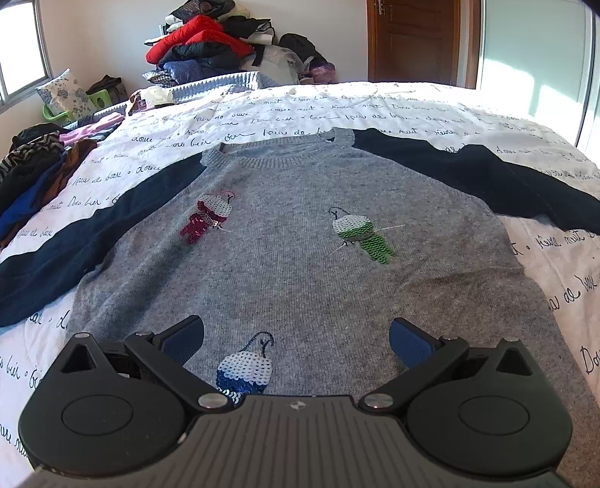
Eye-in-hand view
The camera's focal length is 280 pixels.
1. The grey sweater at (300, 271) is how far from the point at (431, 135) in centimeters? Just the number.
33.7
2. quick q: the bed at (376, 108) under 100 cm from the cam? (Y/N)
Y
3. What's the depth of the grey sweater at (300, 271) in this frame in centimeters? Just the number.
21.3
